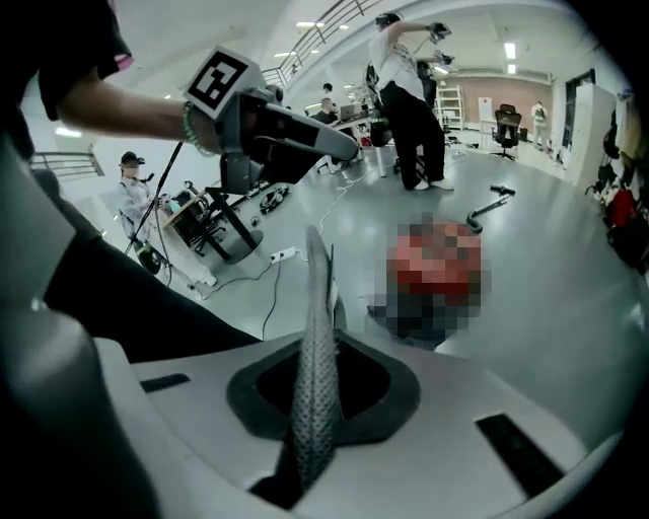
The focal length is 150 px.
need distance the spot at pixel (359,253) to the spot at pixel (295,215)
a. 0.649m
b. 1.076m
b

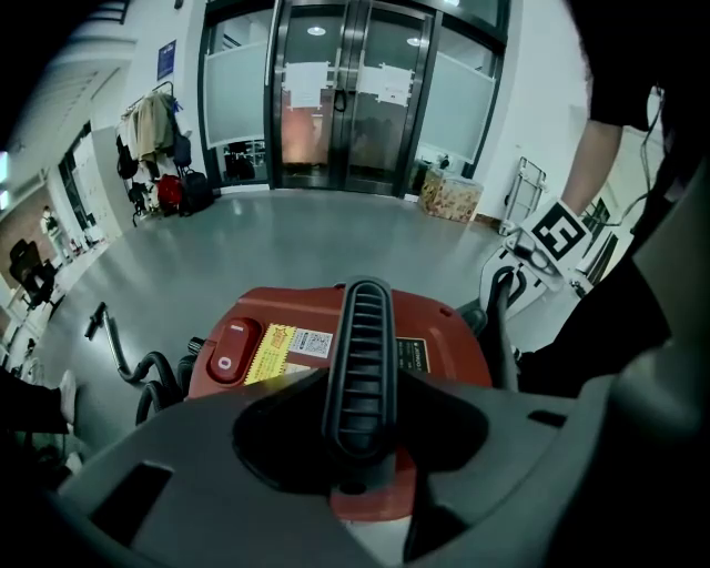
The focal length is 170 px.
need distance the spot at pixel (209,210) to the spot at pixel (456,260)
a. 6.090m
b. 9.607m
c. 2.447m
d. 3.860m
c

